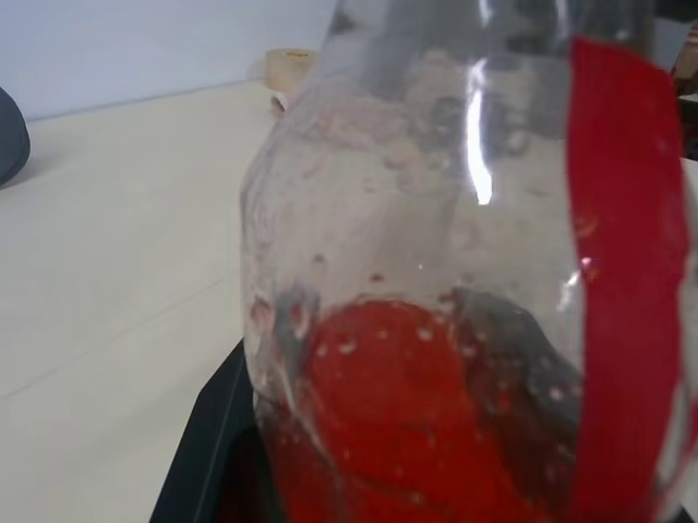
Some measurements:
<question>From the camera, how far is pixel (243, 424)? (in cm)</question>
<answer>around 6.5 cm</answer>
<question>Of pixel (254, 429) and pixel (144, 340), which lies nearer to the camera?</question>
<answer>pixel (254, 429)</answer>
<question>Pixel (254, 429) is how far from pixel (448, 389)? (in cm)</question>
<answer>around 3.2 cm</answer>
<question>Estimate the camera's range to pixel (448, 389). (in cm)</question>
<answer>around 7.1 cm</answer>
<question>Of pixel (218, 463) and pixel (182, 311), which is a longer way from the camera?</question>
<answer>pixel (182, 311)</answer>
